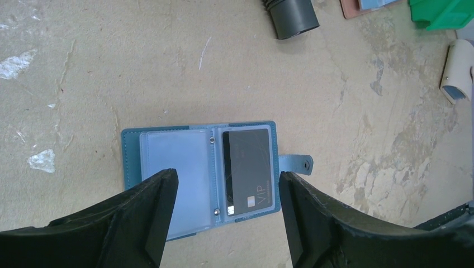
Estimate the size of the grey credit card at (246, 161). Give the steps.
Real span ≈ 8.5 cm
Edges: (245, 130), (250, 211)
Span in the image = √((250 − 245)² + (211 − 130)²) = 81 px
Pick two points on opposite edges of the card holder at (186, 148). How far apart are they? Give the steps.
Real span ≈ 10.0 cm
Edges: (215, 124), (221, 225)
Span in the image = √((221 − 215)² + (225 − 124)²) = 101 px
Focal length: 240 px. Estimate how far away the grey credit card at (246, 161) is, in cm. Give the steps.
Depth = focal length × real span / span in the image = 240 × 8.5 / 81 = 25.2 cm
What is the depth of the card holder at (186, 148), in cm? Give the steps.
Depth = focal length × real span / span in the image = 240 × 10.0 / 101 = 23.8 cm
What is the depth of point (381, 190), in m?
0.381
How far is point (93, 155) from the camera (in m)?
0.194
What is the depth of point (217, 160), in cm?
23.5
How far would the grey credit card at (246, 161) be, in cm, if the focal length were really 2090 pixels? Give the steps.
Depth = focal length × real span / span in the image = 2090 × 8.5 / 81 = 219.3 cm
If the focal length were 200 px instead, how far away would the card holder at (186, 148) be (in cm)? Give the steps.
Depth = focal length × real span / span in the image = 200 × 10.0 / 101 = 19.8 cm
